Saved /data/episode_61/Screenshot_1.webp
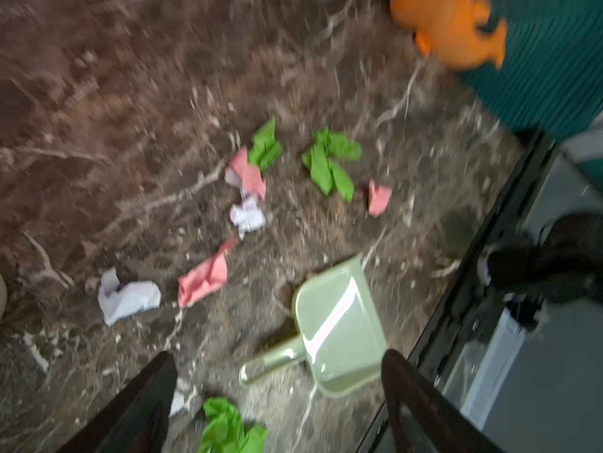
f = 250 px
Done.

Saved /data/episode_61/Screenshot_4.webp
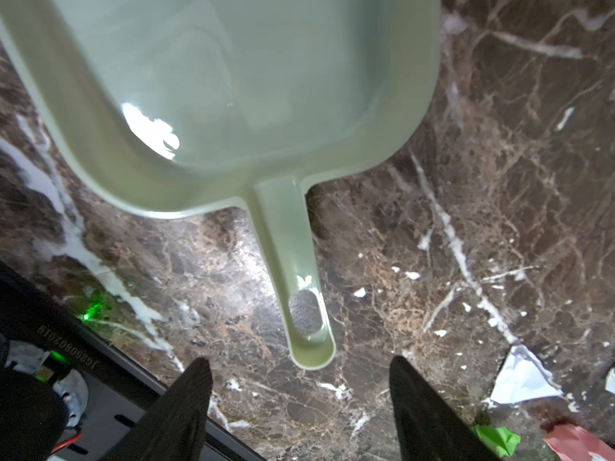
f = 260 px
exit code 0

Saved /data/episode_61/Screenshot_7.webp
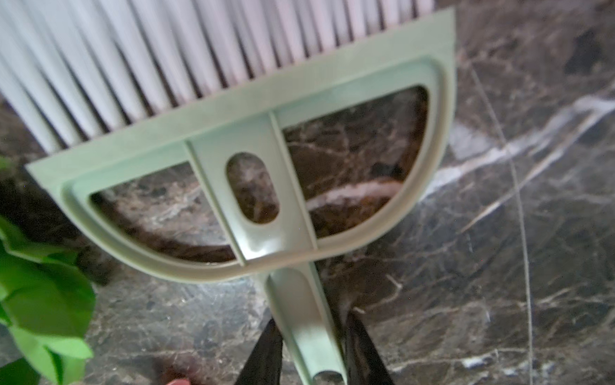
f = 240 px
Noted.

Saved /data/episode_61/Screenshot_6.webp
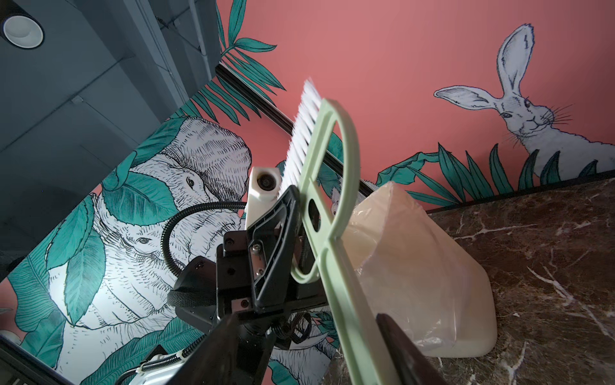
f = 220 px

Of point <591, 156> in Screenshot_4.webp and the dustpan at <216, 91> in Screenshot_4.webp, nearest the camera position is the dustpan at <216, 91> in Screenshot_4.webp.
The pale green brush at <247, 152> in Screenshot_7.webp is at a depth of 7 cm.
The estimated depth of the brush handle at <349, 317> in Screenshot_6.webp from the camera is 8 cm.
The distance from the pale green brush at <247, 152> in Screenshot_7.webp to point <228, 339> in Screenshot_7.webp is 8 cm.
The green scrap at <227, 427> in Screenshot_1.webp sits 24 cm from the camera.
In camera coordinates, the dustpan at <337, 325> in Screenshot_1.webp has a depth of 32 cm.
